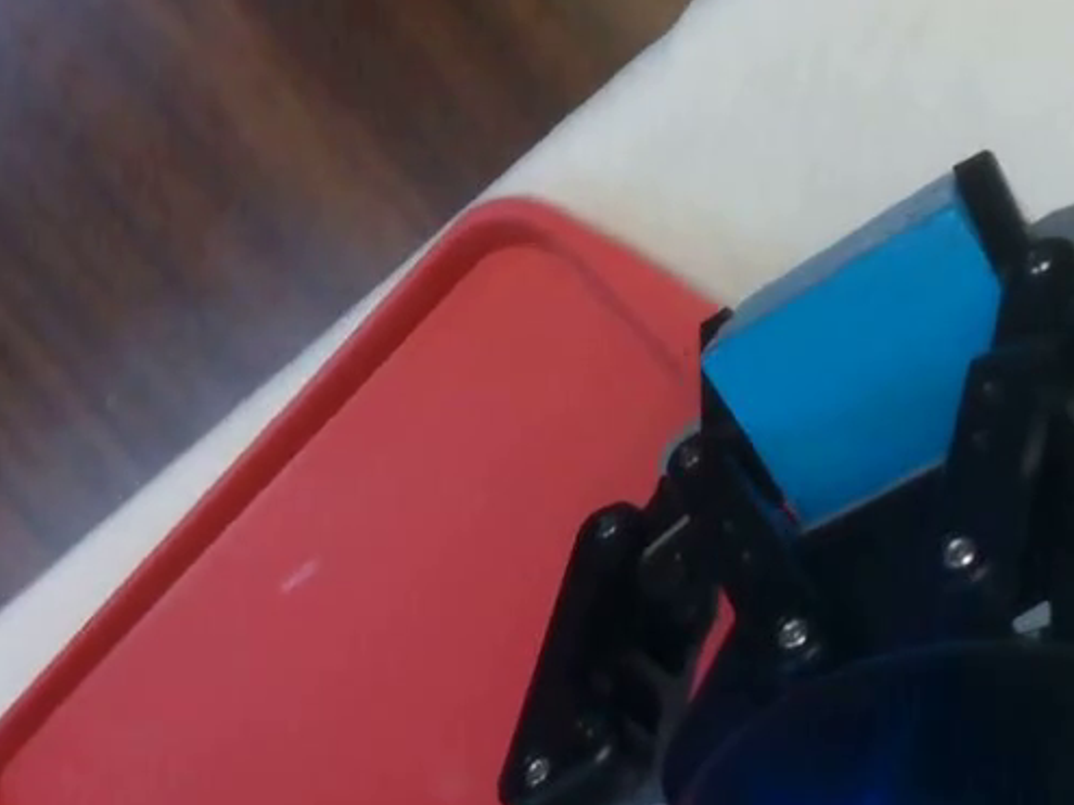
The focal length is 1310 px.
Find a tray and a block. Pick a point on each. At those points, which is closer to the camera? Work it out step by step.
Tray: pixel (361, 682), depth ≈ 44.1 cm
Block: pixel (858, 367), depth ≈ 19.7 cm
Depths: 19.7 < 44.1
Closer to the camera: block
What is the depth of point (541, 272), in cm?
38.5
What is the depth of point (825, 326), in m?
0.198
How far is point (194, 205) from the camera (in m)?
0.448
